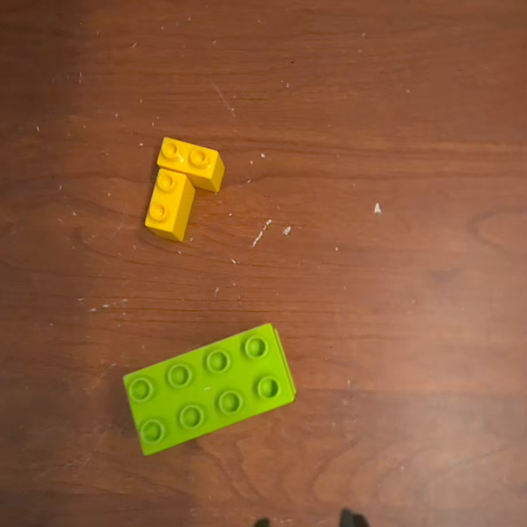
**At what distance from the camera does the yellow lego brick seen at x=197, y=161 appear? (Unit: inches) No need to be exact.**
8 inches

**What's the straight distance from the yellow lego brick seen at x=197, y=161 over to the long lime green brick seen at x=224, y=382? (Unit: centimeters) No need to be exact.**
12 centimeters

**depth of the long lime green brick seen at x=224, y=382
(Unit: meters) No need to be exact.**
0.17 meters

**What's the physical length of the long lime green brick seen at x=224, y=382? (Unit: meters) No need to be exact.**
0.07 meters

